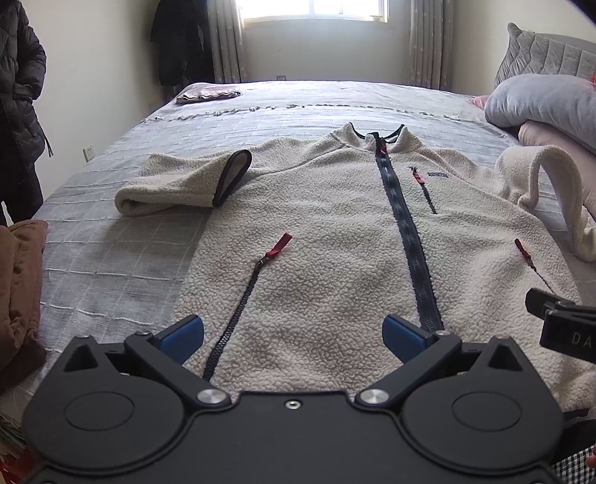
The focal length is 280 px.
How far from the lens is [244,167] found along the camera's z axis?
14.60 inches

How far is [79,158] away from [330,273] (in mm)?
1621

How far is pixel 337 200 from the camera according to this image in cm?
38.6

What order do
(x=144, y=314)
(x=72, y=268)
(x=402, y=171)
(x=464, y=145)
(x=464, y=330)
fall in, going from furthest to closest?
1. (x=464, y=145)
2. (x=402, y=171)
3. (x=72, y=268)
4. (x=144, y=314)
5. (x=464, y=330)

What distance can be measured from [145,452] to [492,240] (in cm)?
40.2

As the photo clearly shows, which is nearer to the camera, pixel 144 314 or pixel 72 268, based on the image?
pixel 144 314

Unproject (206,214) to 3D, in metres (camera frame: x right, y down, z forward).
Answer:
(-0.122, -0.051, 0.380)

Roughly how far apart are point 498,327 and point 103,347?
304 mm

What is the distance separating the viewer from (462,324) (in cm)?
21.8

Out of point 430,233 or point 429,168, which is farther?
point 429,168

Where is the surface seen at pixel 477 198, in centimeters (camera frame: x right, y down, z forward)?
(31.8, -8.9, 38.6)

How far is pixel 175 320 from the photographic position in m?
0.24

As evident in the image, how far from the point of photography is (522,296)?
22.9 centimetres

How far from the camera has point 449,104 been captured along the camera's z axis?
3.295 ft

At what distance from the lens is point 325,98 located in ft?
3.12

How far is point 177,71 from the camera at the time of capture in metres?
1.78

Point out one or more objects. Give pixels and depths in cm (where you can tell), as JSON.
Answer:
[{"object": "dark coat", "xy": [19, 93]}, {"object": "bed", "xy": [123, 261], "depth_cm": 32.2}, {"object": "cream fleece jacket", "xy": [328, 238], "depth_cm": 31.7}, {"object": "brown garment", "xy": [19, 290]}]

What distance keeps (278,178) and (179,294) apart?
0.24 m
